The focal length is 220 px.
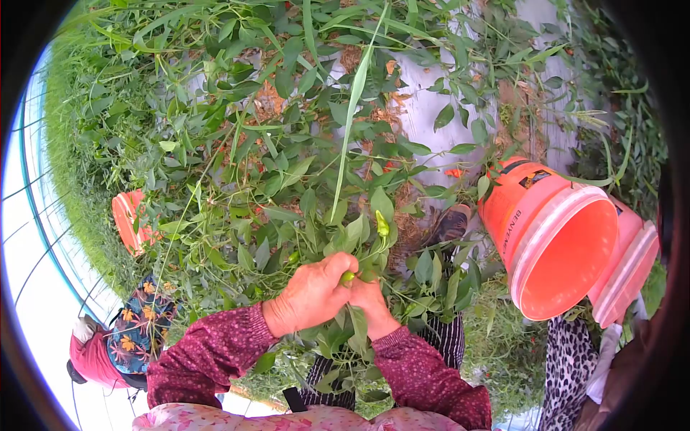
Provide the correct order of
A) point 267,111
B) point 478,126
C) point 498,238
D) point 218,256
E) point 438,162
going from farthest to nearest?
point 267,111
point 438,162
point 498,238
point 478,126
point 218,256

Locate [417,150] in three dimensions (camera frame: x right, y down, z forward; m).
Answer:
(0.132, -0.106, 0.345)

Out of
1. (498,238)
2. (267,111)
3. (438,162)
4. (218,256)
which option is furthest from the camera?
(267,111)

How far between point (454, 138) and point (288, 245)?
0.46 meters

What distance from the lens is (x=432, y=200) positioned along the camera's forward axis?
1.872ft

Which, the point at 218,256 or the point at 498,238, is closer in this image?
the point at 218,256

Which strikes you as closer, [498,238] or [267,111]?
[498,238]

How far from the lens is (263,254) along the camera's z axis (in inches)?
14.25

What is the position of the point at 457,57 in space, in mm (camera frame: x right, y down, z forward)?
(208, -274, 270)

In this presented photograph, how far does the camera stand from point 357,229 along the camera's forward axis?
31.2cm

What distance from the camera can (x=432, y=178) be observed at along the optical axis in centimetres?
54.2

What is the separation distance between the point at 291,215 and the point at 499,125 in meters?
0.58

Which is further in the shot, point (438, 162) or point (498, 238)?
point (438, 162)

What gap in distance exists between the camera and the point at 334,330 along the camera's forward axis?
12.69 inches

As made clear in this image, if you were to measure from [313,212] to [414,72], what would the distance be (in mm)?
396

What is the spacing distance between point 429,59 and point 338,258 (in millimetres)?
414

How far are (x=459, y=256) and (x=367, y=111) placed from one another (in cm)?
42.8

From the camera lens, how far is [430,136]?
0.48m

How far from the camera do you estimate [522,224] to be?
31.0 centimetres

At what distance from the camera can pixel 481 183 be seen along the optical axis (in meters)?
0.40

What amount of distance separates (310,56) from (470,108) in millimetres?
416

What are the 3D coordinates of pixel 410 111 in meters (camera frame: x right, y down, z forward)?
(0.173, -0.247, 0.470)

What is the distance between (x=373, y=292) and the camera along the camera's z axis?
306 mm
